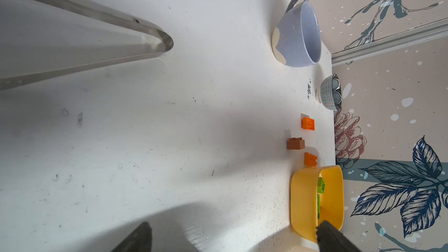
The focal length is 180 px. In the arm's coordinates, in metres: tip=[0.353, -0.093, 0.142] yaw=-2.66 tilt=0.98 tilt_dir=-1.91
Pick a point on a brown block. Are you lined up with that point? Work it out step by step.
Brown block: pixel (295, 143)
Where the gripper would land if lowered vertically: (138, 195)
Error right in the image ≈ 0.324 m
Error up in the image ≈ 0.059 m
Image right, in the arm's axes = (cos(yaw), sin(yaw)) = (cos(-2.66), sin(-2.66)) = (-0.886, -0.463)
Image up, in the arm's axes = (-sin(yaw), cos(yaw)) = (0.463, -0.886)
Move = error right × image right + error up × image up = 0.324 × (-0.886, -0.463) + 0.059 × (0.463, -0.886) = (-0.260, -0.202) m
Goal = tip + move = (0.353, -0.093) + (-0.260, -0.202) = (0.093, -0.295) m
Length of the move = √((-0.260)² + (-0.202)²) = 0.329 m
Lined up (within 0.02 m)? 0.329 ≥ 0.02, so no
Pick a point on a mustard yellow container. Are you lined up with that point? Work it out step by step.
Mustard yellow container: pixel (303, 201)
Where the gripper would land if lowered vertically: (138, 195)
Error right in the image ≈ 0.327 m
Error up in the image ≈ -0.058 m
Image right, in the arm's axes = (cos(yaw), sin(yaw)) = (cos(-2.66), sin(-2.66)) = (-0.886, -0.463)
Image up, in the arm's axes = (-sin(yaw), cos(yaw)) = (0.463, -0.886)
Move = error right × image right + error up × image up = 0.327 × (-0.886, -0.463) + (-0.058) × (0.463, -0.886) = (-0.317, -0.100) m
Goal = tip + move = (0.353, -0.093) + (-0.317, -0.100) = (0.036, -0.193) m
Length of the move = √((-0.317)² + (-0.100)²) = 0.332 m
Lined up (within 0.02 m)? 0.332 ≥ 0.02, so no
